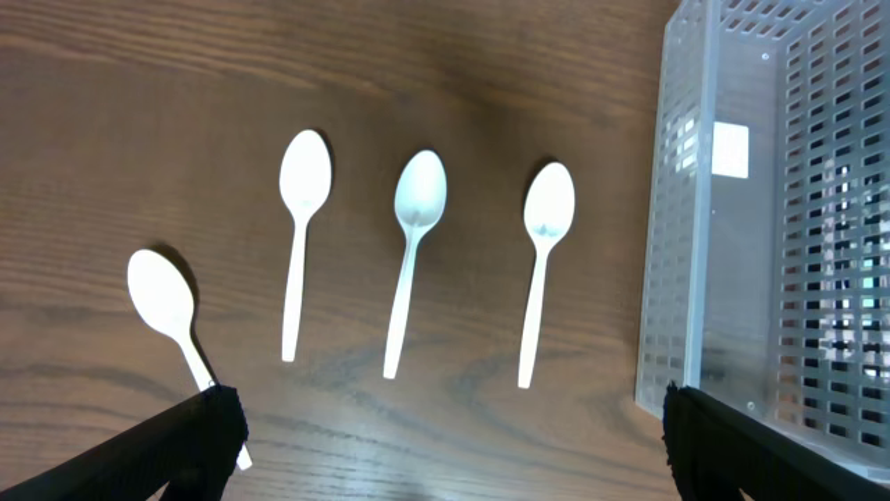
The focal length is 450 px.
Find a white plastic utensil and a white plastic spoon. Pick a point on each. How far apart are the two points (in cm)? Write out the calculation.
White plastic utensil: at (422, 189), depth ≈ 33.4 cm
White plastic spoon: at (162, 297), depth ≈ 31.6 cm
Difference in the image plane ≈ 19.8 cm
Depth difference = 33.4 - 31.6 = 1.8 cm
Distance = √(difference in the image plane² + depth difference²) = √(19.8² + 1.8²) = 19.9 cm
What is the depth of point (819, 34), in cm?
34.4
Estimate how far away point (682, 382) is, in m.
0.269
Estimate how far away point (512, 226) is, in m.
0.348
